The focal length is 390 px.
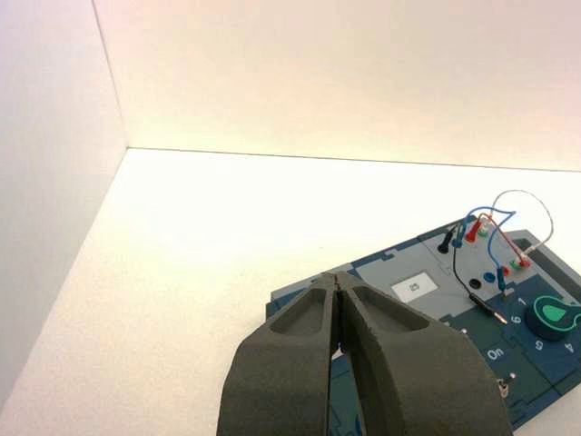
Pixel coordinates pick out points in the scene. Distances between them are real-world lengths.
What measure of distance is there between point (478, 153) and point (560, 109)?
0.480 ft

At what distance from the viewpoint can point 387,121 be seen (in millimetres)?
671

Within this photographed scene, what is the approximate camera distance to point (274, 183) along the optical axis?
66.8 cm

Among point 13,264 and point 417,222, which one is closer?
point 13,264

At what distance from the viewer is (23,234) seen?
1.414 feet

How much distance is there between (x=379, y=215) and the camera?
0.626 meters

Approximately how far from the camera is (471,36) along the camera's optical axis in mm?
569

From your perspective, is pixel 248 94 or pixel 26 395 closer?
pixel 26 395

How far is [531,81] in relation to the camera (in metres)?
0.615

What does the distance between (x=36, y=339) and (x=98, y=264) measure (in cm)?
11.4

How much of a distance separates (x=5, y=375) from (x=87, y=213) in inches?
9.25

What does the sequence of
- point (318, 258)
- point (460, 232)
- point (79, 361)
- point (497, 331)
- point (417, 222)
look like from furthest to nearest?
point (417, 222) > point (318, 258) > point (460, 232) > point (79, 361) > point (497, 331)

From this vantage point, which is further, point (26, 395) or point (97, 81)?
point (97, 81)

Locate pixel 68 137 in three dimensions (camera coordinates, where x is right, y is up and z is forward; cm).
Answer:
(-28.3, 10.3, 51.6)

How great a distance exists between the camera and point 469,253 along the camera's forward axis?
0.473 meters

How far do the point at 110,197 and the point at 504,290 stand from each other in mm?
571

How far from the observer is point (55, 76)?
0.480 m

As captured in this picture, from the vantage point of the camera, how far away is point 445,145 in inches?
27.72

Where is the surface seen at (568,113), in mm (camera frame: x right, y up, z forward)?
(481, 182, 652)

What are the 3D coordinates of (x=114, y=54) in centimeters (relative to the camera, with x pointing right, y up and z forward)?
(-26.3, 24.7, 60.3)

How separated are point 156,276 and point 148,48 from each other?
0.338 m

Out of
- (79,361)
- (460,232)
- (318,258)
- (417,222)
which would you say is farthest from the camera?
(417,222)

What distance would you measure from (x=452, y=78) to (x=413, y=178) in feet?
0.579
